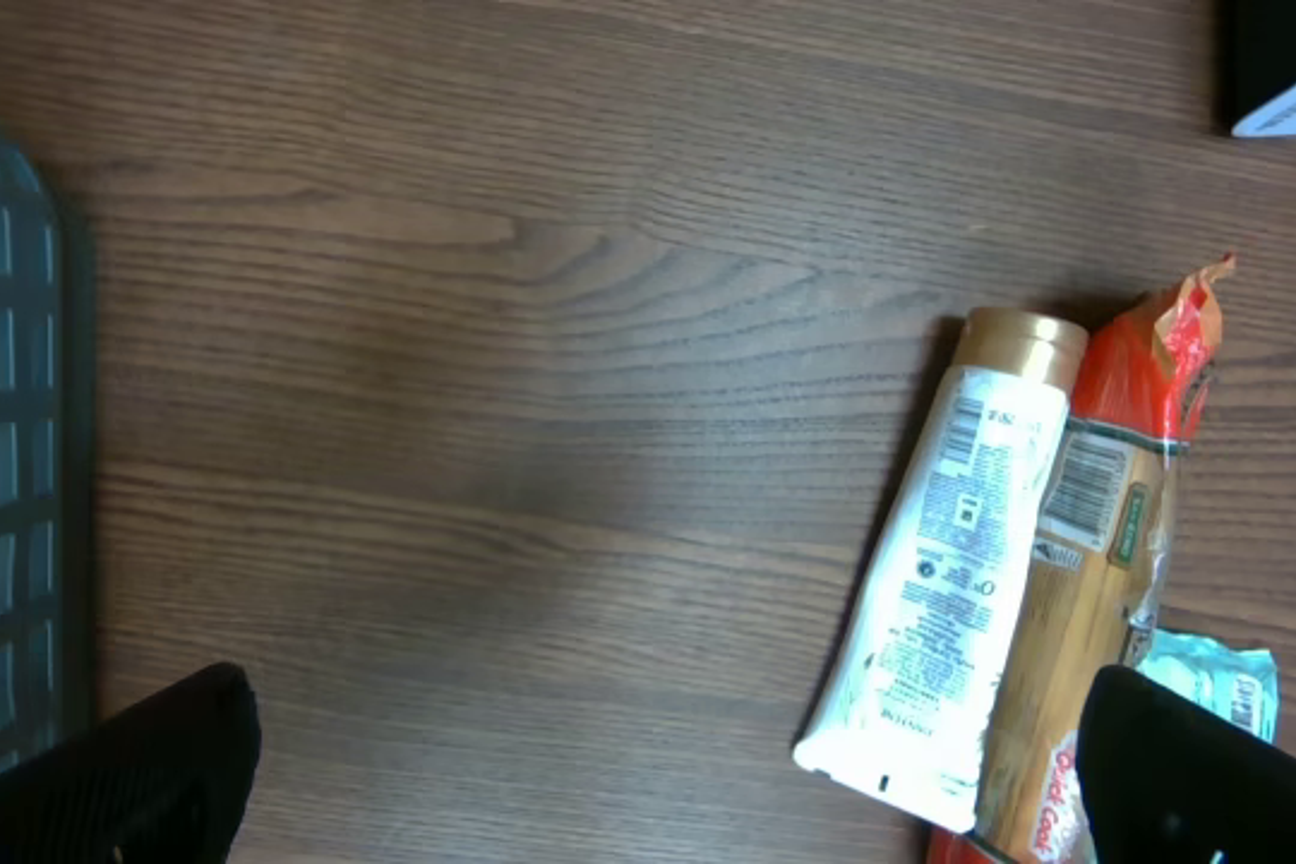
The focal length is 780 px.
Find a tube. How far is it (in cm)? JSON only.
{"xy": [889, 740], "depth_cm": 32.9}
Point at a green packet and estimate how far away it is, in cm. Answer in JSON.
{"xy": [1220, 675], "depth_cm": 34.9}
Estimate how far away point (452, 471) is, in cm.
33.1
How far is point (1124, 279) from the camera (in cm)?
35.0
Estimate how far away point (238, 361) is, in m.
0.321
